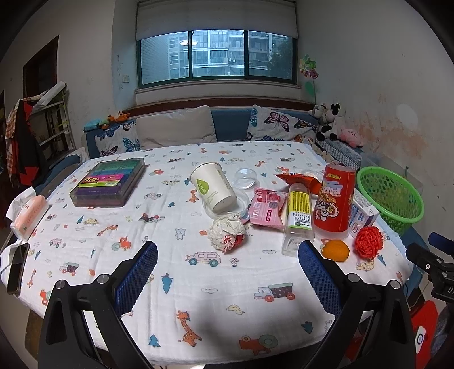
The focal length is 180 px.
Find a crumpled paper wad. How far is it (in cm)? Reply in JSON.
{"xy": [227, 231], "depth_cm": 24.4}
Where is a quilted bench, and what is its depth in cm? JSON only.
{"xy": [199, 283], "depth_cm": 22.1}
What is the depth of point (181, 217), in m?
0.336
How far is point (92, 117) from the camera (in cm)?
121.8
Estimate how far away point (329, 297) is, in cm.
6.2
